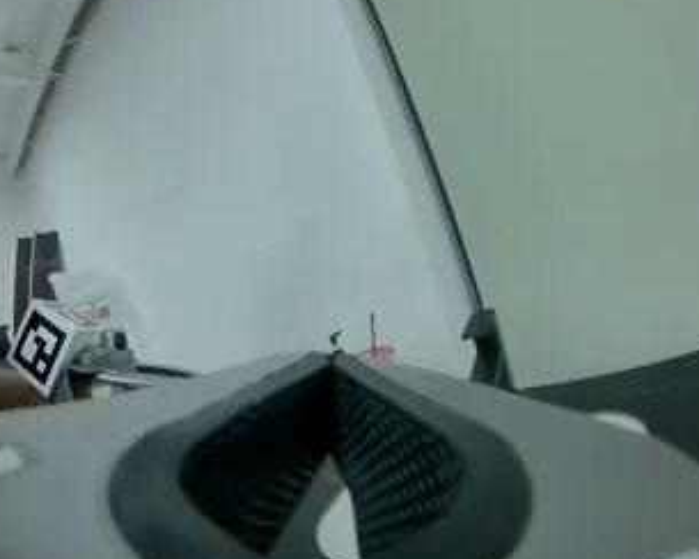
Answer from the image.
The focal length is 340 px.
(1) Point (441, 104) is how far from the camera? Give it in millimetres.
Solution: 701 millimetres
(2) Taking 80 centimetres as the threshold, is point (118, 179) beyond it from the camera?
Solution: Yes
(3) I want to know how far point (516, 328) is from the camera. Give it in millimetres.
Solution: 777 millimetres
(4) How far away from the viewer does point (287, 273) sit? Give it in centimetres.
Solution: 91.0 centimetres
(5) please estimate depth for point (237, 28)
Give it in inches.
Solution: 30.1 inches
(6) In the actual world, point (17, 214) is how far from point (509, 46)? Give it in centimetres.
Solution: 419.6 centimetres
